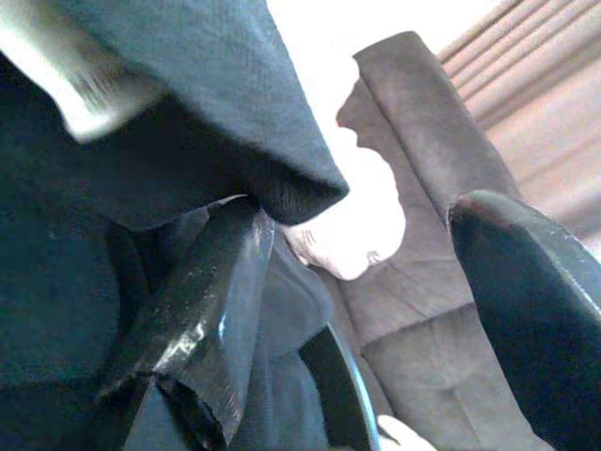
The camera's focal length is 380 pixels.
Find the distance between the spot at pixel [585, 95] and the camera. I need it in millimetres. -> 1051 millimetres
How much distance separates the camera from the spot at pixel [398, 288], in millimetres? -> 862 millimetres
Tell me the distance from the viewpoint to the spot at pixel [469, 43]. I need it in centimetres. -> 123.5 centimetres
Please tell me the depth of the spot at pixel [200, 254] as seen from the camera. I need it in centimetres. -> 6.8 centimetres
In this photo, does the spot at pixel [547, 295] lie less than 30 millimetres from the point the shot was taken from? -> No
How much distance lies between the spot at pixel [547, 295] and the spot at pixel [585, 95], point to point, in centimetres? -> 128.5 centimetres
